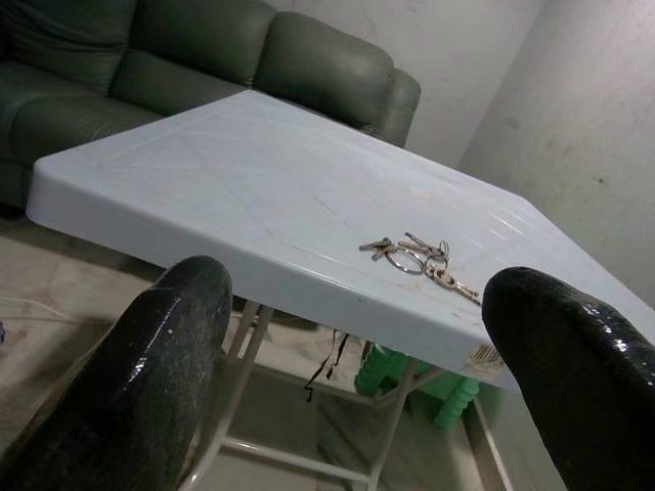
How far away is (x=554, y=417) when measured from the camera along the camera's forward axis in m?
0.08

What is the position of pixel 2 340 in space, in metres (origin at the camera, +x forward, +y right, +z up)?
(0.992, -0.790, -0.225)

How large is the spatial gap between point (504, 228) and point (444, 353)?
0.41 metres

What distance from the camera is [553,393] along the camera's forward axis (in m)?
0.08

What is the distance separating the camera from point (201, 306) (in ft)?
0.26

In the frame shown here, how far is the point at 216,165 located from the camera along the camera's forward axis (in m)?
0.45

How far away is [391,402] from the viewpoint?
0.96 meters

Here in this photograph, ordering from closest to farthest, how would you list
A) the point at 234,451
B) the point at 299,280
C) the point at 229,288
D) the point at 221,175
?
the point at 229,288 → the point at 299,280 → the point at 221,175 → the point at 234,451

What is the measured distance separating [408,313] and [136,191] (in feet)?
0.76

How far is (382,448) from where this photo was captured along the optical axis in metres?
0.86

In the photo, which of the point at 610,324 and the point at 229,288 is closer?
the point at 610,324

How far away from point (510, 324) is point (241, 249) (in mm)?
246

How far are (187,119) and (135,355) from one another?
570 mm

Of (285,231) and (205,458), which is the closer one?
(285,231)

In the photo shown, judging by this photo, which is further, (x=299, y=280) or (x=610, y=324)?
(x=299, y=280)

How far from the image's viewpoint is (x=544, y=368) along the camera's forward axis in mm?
80

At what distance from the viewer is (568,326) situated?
7.3 cm

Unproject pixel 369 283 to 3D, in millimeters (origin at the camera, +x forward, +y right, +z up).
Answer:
(338, 29, -31)

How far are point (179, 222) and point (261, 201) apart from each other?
0.11 m

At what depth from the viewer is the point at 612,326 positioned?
69 millimetres

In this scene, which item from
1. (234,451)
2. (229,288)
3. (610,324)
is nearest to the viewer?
(610,324)

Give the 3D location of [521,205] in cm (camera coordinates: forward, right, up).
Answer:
(95.1, 42.5, 9.2)

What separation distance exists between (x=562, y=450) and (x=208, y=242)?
27.3 cm
